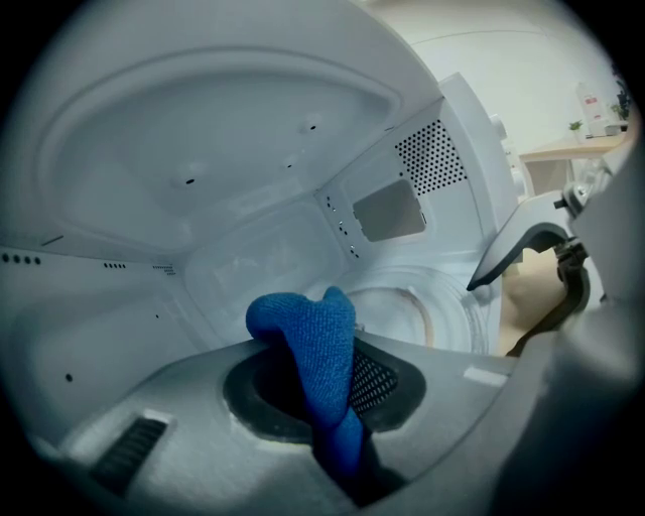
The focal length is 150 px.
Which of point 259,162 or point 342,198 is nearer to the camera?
point 259,162

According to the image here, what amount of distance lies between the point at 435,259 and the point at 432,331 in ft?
0.35

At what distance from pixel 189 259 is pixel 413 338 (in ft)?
0.95

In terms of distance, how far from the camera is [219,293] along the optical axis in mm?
207

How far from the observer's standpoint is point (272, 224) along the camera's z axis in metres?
0.26

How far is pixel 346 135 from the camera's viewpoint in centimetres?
13.8

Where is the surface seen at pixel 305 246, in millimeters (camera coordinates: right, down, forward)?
(-32, -17, 292)

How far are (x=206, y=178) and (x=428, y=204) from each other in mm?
227

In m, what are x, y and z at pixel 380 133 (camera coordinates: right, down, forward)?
(0.064, -0.134, 0.135)

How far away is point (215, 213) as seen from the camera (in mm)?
159

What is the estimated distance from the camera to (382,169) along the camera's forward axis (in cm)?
17.1

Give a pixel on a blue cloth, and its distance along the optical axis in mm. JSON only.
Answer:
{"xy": [312, 347], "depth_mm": 56}

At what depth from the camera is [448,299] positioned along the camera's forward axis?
0.12m

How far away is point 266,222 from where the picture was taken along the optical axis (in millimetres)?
251

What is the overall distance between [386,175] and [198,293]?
31.0 centimetres

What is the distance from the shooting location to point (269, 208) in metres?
0.24

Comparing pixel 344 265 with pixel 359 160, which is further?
pixel 344 265

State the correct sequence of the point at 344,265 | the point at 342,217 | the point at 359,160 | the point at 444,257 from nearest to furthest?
the point at 444,257 < the point at 359,160 < the point at 342,217 < the point at 344,265
